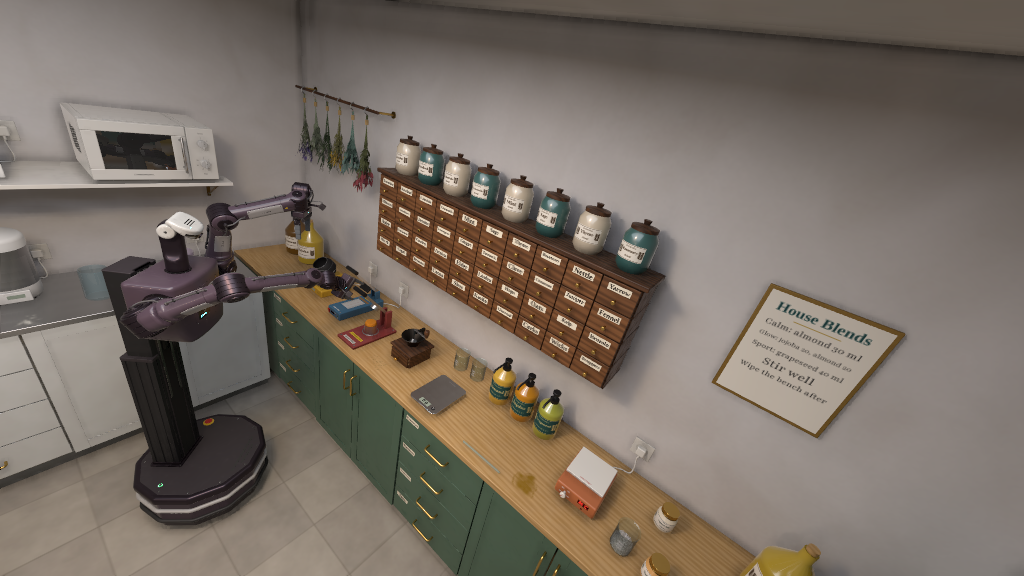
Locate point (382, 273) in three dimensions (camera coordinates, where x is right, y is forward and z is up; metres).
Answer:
(-0.850, 2.359, 0.095)

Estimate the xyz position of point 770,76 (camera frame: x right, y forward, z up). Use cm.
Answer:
(72.1, 100.3, 59.0)

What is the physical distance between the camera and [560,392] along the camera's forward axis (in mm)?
1558

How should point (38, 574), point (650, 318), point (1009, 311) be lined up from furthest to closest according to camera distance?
point (38, 574) → point (650, 318) → point (1009, 311)

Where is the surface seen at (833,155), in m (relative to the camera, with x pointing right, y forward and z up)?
(0.864, 0.966, 0.356)

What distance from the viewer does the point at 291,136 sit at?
2463mm

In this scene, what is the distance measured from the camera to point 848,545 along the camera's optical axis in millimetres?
1163

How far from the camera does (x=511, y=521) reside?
4.555 feet

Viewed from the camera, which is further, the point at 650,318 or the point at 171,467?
the point at 171,467

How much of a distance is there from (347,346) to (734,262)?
177.3 centimetres

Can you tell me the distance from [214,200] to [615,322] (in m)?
2.559

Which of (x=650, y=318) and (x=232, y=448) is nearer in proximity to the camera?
(x=650, y=318)

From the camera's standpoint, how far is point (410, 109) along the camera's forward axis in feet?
6.079

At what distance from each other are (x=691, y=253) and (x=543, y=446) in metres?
1.008

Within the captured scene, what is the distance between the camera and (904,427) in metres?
1.013

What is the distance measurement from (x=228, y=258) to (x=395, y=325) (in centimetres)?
85.4

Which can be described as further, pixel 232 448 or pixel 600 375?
pixel 232 448

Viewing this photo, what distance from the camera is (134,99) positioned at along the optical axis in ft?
6.019

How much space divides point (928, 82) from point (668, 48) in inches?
24.57

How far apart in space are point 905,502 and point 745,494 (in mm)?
418

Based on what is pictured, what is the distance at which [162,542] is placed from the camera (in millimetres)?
1699

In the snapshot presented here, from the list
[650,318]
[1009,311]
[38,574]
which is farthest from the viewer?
[38,574]

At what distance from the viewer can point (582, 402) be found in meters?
1.653
